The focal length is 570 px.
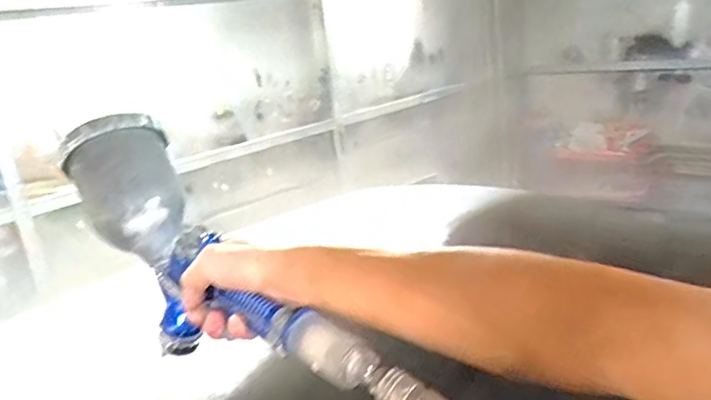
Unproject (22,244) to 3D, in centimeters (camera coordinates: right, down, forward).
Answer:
(-121.8, 16.4, 209.1)

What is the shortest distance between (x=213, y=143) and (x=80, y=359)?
70.44 inches

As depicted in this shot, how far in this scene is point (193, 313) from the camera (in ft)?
1.602

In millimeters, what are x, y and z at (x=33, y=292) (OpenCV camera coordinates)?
(-1201, 346, 2132)

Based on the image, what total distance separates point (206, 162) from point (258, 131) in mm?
292

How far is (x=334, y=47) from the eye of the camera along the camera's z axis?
250.2 cm

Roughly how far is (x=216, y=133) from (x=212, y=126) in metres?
0.041

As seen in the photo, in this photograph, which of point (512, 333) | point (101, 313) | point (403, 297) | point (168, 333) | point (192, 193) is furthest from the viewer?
point (192, 193)

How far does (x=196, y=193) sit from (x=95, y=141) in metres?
1.981

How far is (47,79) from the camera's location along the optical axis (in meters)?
2.080

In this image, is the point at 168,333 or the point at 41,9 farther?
the point at 41,9

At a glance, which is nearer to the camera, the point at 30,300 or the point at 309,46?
the point at 30,300

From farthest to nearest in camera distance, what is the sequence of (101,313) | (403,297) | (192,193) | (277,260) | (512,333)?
(192,193)
(101,313)
(277,260)
(403,297)
(512,333)

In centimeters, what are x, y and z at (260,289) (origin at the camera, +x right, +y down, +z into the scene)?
(-7.3, 6.9, 44.0)

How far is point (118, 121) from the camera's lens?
0.536 metres

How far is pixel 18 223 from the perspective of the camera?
2054 mm

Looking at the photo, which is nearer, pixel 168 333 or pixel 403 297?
pixel 403 297

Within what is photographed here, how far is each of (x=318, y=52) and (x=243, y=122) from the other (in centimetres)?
45.3

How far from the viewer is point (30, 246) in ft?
6.923

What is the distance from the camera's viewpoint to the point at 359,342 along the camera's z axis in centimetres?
38.9

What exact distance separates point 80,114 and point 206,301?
6.370ft

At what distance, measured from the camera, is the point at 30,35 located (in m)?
2.020

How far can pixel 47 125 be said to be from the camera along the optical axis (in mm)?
2046
